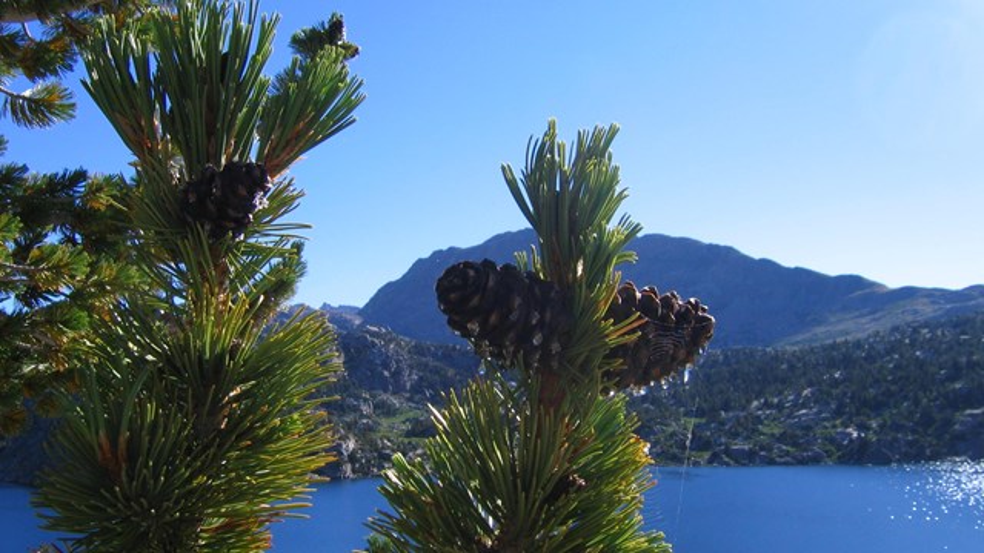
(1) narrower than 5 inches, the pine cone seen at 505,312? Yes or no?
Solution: Yes.
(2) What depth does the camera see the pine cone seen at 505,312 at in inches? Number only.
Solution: 24
